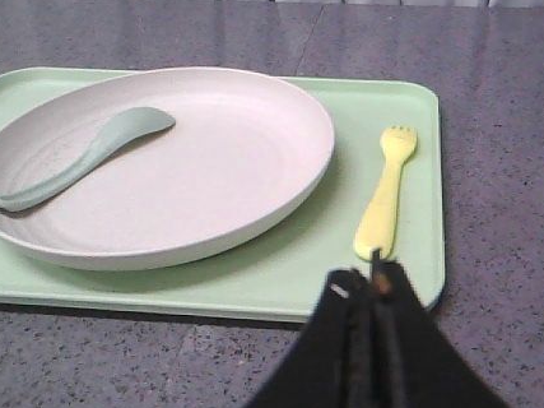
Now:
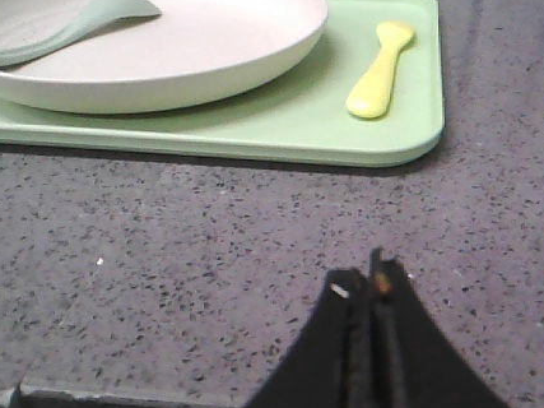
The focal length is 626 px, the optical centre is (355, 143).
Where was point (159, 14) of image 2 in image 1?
[174, 124]
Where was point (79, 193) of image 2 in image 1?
[110, 366]
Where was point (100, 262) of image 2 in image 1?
out of view
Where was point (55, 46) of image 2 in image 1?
[77, 175]
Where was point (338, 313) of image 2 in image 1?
on the gripper
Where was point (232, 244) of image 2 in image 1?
out of view
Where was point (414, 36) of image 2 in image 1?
[417, 144]
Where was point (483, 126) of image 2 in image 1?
[482, 265]
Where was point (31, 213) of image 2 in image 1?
[68, 394]
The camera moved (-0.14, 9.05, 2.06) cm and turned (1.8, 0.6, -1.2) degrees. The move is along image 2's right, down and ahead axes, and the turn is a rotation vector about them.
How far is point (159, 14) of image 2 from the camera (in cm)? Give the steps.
In image 1: (174, 124)
Lens distortion: small
Corrected for the turn = (174, 124) rotated by (-1.8, -0.6, 1.2) degrees = (167, 140)
Parallax in y = 140 - 14 = 126 px
Pixels from centre = 140 - 143 = -3 px
Depth = (focal length × move down - pixels from centre × move ahead) / parallax = (626 × 9.05 - (-3) × 2.06) / 126 = (5665.3 - (-6.18)) / 126 = 5671.48 / 126 = 45.0 cm
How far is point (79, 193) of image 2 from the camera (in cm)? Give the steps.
In image 1: (110, 366)
Lens distortion: small
Corrected for the turn = (110, 366) rotated by (-1.8, -0.6, 1.2) degrees = (95, 384)
Parallax in y = 384 - 193 = 191 px
Pixels from centre = 384 - 143 = 241 px
Depth = (focal length × move down - pixels from centre × move ahead) / parallax = (626 × 9.05 - 241 × 2.06) / 191 = (5665.3 - 496.46) / 191 = 5168.84 / 191 = 27.1 cm
